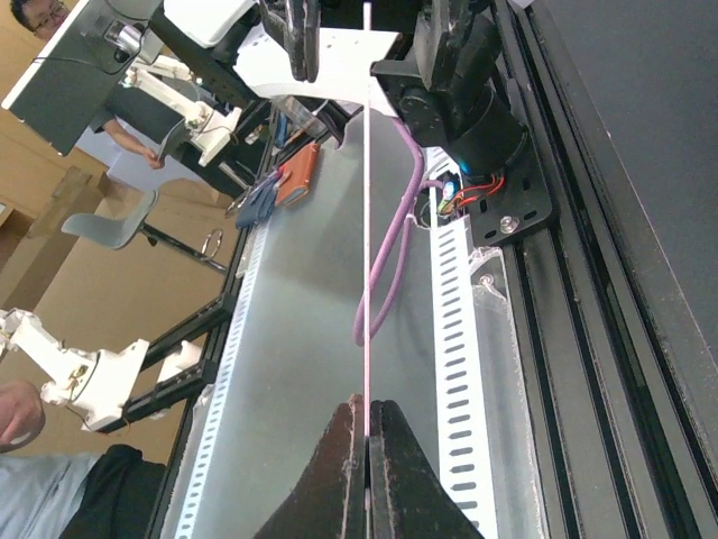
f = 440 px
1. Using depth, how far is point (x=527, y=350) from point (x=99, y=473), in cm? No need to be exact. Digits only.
82
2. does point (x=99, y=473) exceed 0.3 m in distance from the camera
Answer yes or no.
yes
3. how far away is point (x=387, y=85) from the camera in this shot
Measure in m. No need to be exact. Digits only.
0.33
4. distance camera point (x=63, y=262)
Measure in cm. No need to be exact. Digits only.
283
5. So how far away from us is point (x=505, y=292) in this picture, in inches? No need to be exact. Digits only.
13
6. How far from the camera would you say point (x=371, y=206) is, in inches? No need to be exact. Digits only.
21
